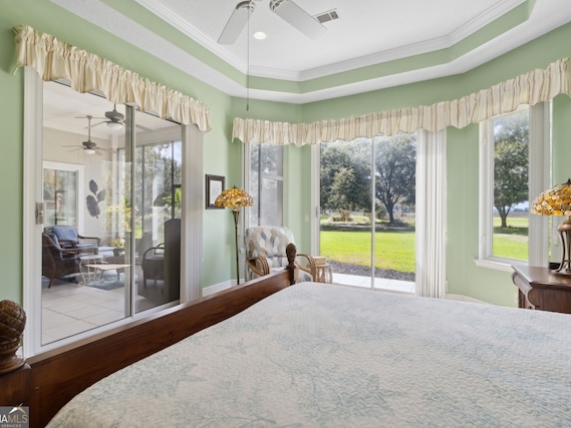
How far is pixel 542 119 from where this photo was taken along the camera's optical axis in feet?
9.12

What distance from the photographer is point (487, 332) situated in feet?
4.02

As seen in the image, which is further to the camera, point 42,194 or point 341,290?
point 42,194

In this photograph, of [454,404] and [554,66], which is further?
[554,66]

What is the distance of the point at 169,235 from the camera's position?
352 centimetres

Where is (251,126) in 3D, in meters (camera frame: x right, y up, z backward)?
(-0.49, 1.25, -4.21)

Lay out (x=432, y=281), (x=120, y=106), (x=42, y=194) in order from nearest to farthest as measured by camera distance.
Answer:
(x=42, y=194) < (x=120, y=106) < (x=432, y=281)

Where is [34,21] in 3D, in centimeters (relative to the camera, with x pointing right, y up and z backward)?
(-187, 144, -220)

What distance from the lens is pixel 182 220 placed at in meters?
3.54

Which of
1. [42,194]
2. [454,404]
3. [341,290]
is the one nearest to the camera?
[454,404]

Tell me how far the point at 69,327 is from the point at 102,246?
2.43 ft

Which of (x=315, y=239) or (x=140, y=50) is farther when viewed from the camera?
(x=315, y=239)

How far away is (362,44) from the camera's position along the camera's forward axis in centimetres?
339

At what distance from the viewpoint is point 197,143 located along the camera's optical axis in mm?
3676

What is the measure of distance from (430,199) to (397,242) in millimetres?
745

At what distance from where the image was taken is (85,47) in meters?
2.51

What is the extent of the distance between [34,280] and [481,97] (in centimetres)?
451

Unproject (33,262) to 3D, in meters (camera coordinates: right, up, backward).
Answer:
(-1.89, -0.36, -2.21)

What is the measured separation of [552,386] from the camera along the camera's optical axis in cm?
83

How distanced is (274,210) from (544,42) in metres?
3.55

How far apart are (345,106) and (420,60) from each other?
1138 mm

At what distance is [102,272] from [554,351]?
3.28 metres

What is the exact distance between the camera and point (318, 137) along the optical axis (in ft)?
14.3
